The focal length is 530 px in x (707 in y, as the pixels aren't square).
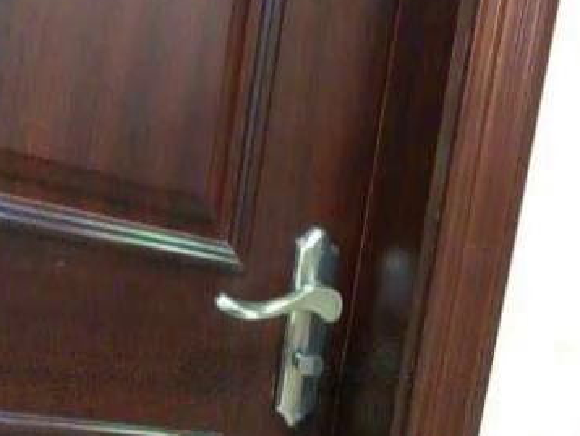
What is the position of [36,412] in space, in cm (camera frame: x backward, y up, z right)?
(-41.4, -12.1, -21.2)

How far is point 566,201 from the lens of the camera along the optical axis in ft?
1.565

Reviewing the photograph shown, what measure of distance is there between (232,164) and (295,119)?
0.216ft

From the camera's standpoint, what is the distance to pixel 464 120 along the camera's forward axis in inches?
16.64

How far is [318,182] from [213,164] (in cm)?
9.9

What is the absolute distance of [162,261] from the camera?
444 mm

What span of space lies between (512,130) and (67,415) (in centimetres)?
40.1

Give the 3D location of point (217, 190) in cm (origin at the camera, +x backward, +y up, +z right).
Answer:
(-46.0, 1.8, -6.4)

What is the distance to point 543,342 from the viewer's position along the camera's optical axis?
0.480 meters

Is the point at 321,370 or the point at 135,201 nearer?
the point at 135,201

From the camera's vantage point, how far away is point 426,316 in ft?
1.388

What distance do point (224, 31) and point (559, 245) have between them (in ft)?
1.062

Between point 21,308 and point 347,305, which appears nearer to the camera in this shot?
point 21,308

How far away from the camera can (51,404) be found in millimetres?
417

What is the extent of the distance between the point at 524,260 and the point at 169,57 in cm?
32.8

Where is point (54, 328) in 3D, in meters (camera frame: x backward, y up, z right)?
(-0.416, -0.068, -0.195)

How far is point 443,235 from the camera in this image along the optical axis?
16.60 inches

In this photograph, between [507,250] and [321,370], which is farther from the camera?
[321,370]

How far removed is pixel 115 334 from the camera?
43.3 centimetres

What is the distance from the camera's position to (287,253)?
1.588 feet

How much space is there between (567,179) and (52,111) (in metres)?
0.434
